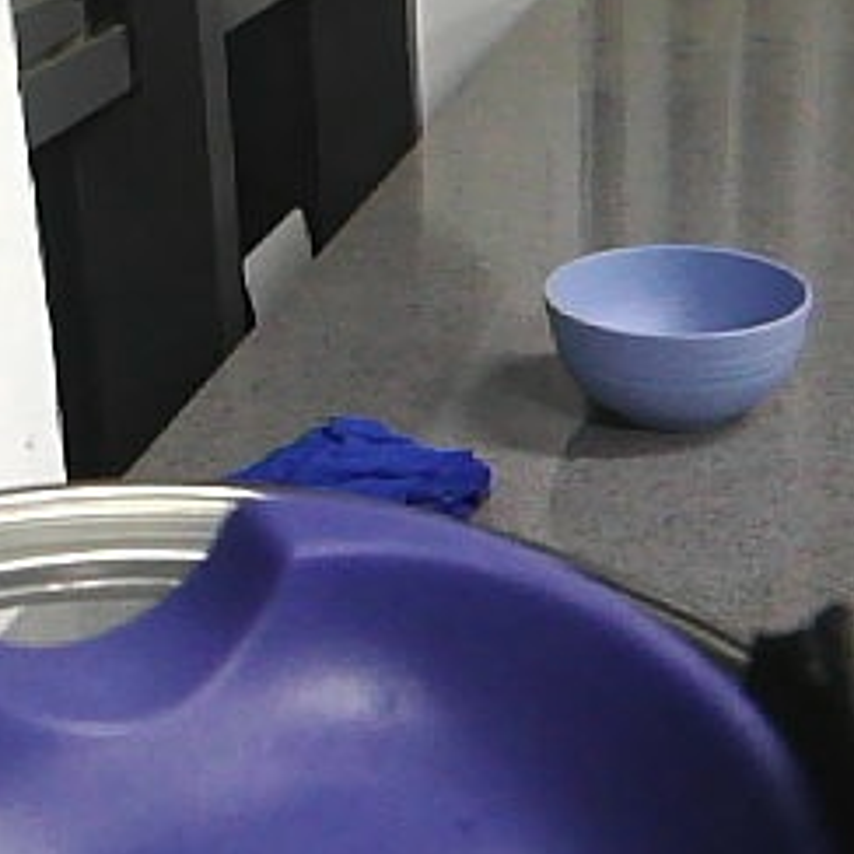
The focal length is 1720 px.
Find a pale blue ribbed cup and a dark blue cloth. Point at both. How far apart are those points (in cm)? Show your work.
Pale blue ribbed cup: at (638, 348), depth: about 91.2 cm
Dark blue cloth: at (348, 453), depth: about 87.4 cm
Difference across the image: about 16.3 cm
Depth difference = 91.2 - 87.4 = 3.8 cm
Distance = sqrt(difference across the image^2 + depth difference^2) = sqrt(16.3^2 + 3.8^2) = 16.7 cm
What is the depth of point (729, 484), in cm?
89.9
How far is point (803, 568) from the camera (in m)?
0.815
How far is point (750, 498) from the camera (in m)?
0.882
